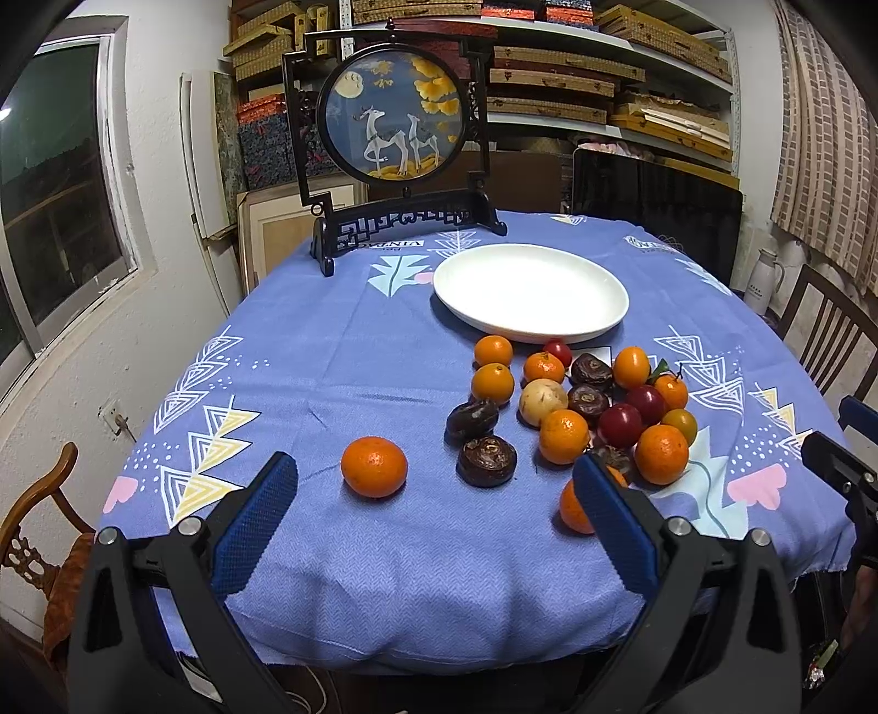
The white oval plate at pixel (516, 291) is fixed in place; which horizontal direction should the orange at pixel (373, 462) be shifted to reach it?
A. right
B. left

A.

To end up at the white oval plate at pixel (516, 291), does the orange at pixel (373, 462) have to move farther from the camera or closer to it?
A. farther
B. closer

A.

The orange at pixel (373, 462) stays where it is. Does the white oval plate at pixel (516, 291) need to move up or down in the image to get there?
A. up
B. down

B.

